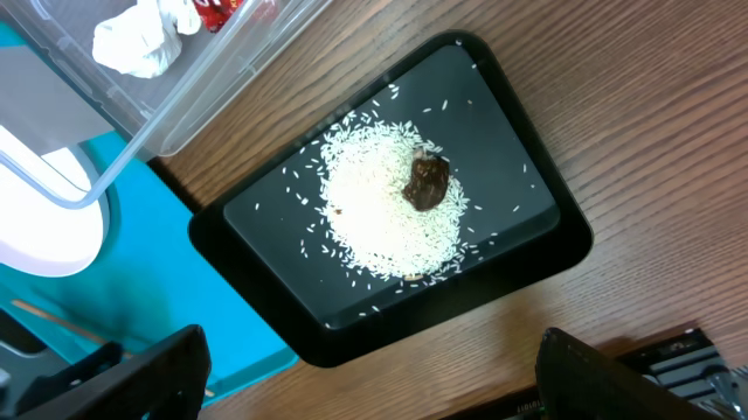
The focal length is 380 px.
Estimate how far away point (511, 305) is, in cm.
34.5
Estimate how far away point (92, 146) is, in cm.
33.7
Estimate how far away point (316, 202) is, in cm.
32.5
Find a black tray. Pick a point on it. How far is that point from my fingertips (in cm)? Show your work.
Where the fingertips would meet: at (369, 347), depth ≈ 9.5 cm
Black tray: at (336, 319), depth ≈ 38.2 cm
Forward = object depth - fingertip depth = 38.2 - 9.5 = 28.7 cm
Right of the fingertips ≈ -3.5 cm
Down from the fingertips ≈ 7.7 cm
Straight-line distance = sqrt(forward^2 + right^2 + down^2) = sqrt(28.7^2 + (-3.5)^2 + 7.7^2) = 29.9 cm
